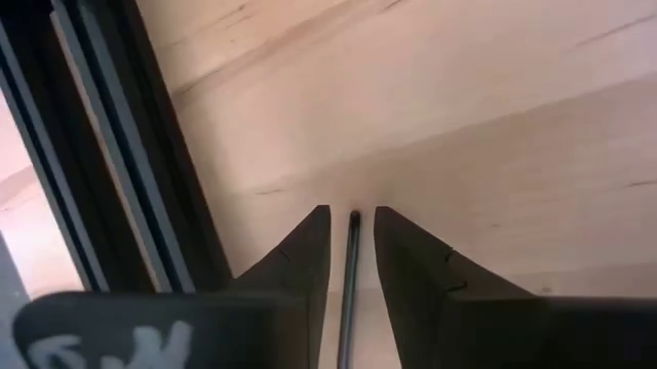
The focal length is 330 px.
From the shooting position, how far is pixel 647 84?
0.248 feet

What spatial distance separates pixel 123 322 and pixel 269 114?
0.297ft

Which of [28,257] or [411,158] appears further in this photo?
[28,257]

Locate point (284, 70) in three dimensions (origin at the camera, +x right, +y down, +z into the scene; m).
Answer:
(-0.014, -0.039, 0.110)

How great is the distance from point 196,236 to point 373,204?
71 millimetres

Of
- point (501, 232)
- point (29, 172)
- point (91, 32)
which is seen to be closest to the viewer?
point (501, 232)

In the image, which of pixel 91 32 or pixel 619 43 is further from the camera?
pixel 91 32

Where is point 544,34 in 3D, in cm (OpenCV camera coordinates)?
(5.4, -3.7, 8.1)

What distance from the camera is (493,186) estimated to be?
0.093 metres

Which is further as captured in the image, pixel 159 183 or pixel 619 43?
pixel 159 183

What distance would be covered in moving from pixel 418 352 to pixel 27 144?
175 millimetres

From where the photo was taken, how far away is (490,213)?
0.095 meters

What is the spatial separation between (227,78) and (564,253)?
4.69 inches

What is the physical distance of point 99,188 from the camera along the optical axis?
0.462 ft

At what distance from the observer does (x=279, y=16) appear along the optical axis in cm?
10.7

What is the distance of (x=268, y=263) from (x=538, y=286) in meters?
0.077

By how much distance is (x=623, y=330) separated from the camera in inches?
1.37

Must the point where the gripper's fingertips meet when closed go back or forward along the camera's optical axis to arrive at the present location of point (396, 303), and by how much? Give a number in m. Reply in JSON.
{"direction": "back", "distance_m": 0.022}

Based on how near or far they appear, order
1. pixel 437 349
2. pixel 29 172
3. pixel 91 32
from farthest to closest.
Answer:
pixel 29 172, pixel 91 32, pixel 437 349

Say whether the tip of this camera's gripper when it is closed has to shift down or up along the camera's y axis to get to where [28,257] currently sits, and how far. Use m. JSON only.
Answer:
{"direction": "down", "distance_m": 0.025}

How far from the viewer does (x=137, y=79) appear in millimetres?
125

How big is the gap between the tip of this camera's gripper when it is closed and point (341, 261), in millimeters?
12

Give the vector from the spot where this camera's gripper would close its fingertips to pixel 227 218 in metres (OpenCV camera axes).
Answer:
(-0.050, -0.005, 0.025)

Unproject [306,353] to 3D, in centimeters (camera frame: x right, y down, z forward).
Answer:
(-0.4, 3.5, 7.0)

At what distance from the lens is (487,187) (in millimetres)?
93

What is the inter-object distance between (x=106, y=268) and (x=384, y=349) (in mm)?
119

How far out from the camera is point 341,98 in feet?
0.344
